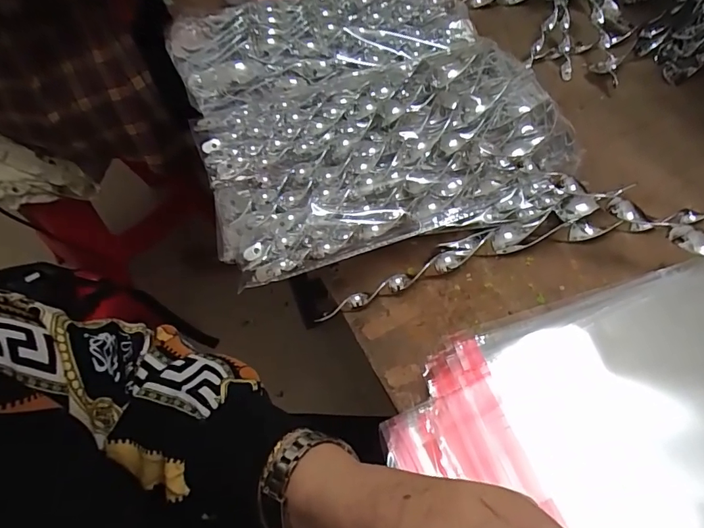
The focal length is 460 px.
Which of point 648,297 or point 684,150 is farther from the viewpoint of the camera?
point 684,150

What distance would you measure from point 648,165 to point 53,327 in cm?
50.4

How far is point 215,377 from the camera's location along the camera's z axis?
11.40 inches

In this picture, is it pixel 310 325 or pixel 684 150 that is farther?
pixel 310 325

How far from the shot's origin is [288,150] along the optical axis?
365 mm

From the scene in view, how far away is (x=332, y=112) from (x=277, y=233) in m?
0.132

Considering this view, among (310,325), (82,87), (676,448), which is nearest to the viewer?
(676,448)

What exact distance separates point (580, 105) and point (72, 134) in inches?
29.23

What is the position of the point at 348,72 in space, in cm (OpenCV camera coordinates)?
(-0.3, -19.2, 45.5)

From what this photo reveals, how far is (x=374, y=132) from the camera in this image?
0.381 m

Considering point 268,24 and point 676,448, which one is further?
point 268,24

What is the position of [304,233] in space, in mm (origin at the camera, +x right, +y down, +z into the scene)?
(-34, -22, 331)

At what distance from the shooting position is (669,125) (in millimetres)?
456

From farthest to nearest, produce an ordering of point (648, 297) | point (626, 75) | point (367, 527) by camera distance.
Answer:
point (626, 75) > point (648, 297) > point (367, 527)

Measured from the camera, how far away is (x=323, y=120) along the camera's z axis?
385mm

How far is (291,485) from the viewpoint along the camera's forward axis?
0.236 meters

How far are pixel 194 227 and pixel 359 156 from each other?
0.940 m

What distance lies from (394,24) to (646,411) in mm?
416

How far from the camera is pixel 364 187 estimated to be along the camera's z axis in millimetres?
345

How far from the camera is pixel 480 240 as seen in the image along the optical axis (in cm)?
37.4

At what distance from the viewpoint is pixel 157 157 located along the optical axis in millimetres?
772

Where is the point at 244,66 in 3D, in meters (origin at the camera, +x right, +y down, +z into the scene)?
(-0.102, -0.188, 0.439)

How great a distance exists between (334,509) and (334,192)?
20.7cm
